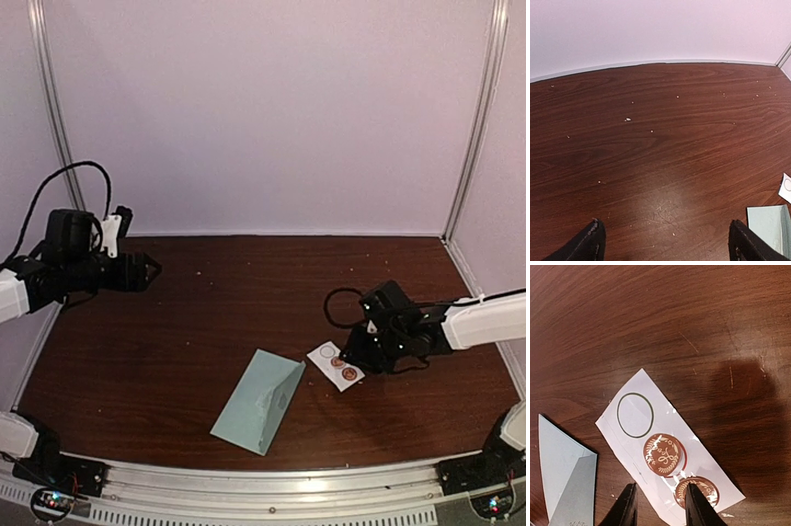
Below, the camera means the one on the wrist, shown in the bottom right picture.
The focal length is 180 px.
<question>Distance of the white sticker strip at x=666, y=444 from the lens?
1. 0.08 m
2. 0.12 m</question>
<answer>2</answer>
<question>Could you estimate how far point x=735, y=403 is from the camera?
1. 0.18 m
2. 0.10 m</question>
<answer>2</answer>
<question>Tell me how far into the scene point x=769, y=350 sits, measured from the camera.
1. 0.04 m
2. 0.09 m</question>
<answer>2</answer>
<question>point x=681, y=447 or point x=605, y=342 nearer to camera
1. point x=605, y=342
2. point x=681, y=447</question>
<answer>2</answer>
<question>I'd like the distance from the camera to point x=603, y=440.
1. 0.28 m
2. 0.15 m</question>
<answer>2</answer>
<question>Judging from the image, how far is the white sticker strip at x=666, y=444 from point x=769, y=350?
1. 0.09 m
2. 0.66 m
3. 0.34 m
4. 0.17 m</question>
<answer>1</answer>
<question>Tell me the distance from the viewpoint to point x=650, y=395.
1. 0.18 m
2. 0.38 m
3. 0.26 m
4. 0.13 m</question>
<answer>4</answer>
